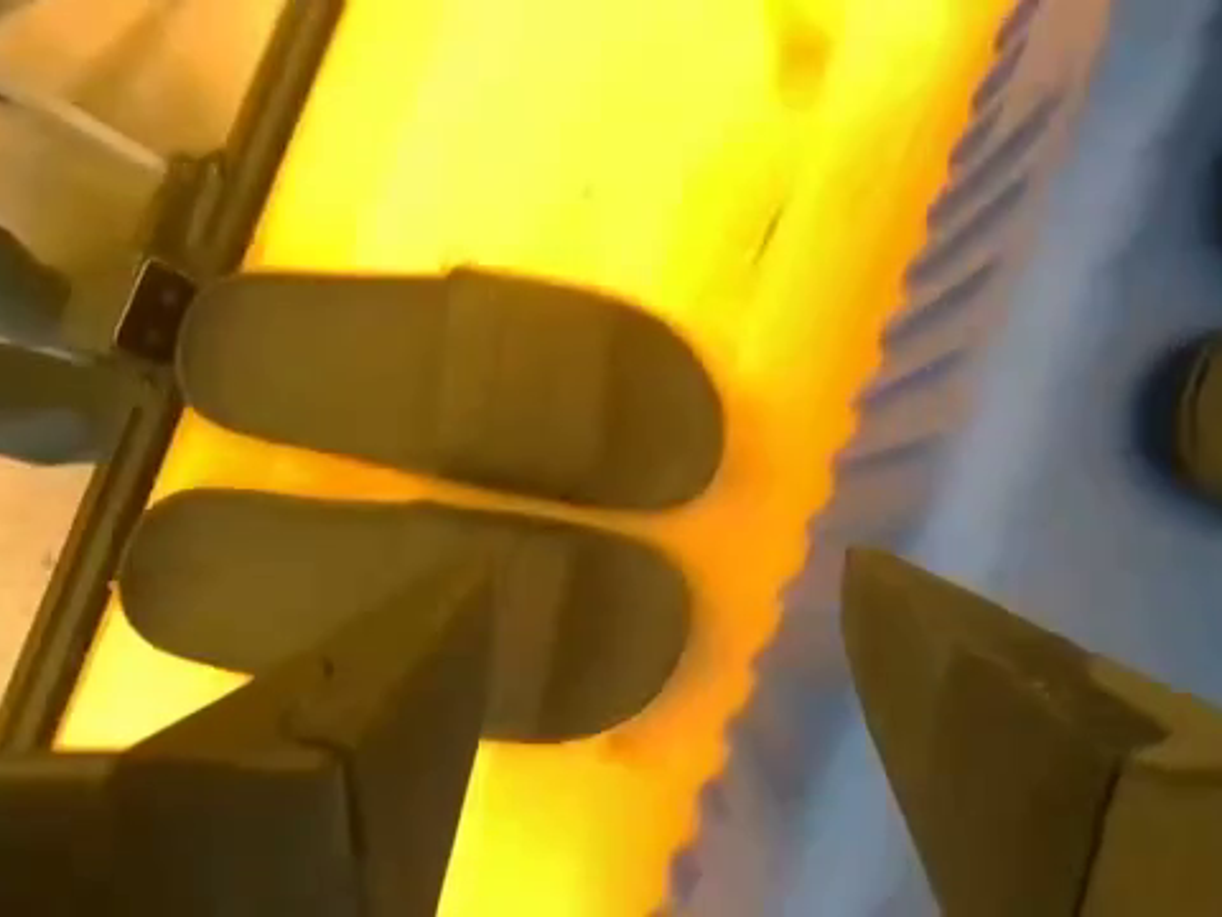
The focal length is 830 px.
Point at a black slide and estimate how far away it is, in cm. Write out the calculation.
Location: (490, 380)
Edges: (186, 319), (721, 426)
Apparent size = sqrt((721 - 186)^2 + (426 - 319)^2) = 546 px
Real size: about 24.3 cm
Distance = focal length * real size / apparent size = 830 * 24.3 / 546 = 36.9 cm
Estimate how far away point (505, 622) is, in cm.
34.6
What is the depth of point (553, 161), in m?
0.394
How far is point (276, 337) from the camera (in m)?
0.368
